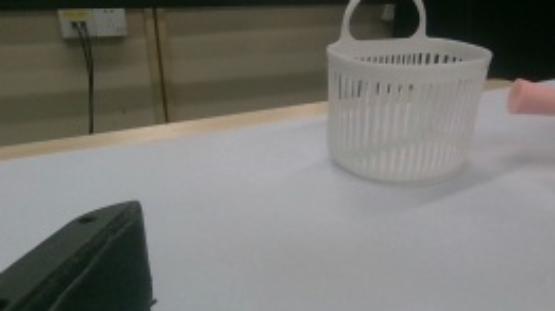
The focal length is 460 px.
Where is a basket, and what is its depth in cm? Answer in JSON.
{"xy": [405, 81], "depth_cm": 31.6}
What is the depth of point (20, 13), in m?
1.19
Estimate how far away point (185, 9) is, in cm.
142.0
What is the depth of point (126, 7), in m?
1.28
